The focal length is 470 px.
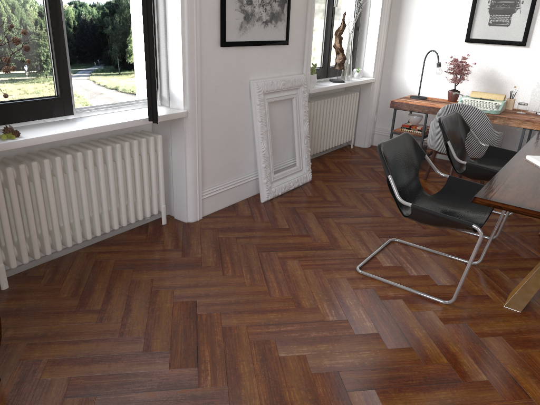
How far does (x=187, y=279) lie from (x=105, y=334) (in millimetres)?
659

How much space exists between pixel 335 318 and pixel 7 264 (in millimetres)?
1980

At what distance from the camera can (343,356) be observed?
236cm

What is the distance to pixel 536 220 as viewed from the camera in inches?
163

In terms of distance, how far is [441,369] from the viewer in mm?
2301

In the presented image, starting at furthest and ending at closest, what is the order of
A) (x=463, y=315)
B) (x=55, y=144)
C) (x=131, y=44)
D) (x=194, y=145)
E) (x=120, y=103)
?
(x=131, y=44) → (x=194, y=145) → (x=120, y=103) → (x=55, y=144) → (x=463, y=315)

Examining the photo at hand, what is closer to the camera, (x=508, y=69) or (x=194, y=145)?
(x=194, y=145)

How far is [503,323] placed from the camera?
2684mm

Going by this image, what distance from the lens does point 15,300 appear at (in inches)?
105

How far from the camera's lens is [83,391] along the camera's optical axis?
2.07 meters

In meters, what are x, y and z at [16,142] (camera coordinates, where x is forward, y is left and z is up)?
(2.47, 1.34, 0.37)

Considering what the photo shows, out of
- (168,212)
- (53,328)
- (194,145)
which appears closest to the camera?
(53,328)

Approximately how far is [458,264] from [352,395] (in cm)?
161

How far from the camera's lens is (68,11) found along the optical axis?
5918 mm

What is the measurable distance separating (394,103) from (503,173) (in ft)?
8.61

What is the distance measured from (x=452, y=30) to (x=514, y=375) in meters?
4.37

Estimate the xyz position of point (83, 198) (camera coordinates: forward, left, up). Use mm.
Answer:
(3061, 1221, 96)

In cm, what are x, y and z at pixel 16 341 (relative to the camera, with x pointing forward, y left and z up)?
(236, 128, -65)

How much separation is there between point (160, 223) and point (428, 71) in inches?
153

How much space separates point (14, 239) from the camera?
282cm

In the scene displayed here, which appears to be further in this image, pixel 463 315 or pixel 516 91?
pixel 516 91

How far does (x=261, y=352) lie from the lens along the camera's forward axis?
2.36 m

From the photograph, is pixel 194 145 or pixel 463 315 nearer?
pixel 463 315
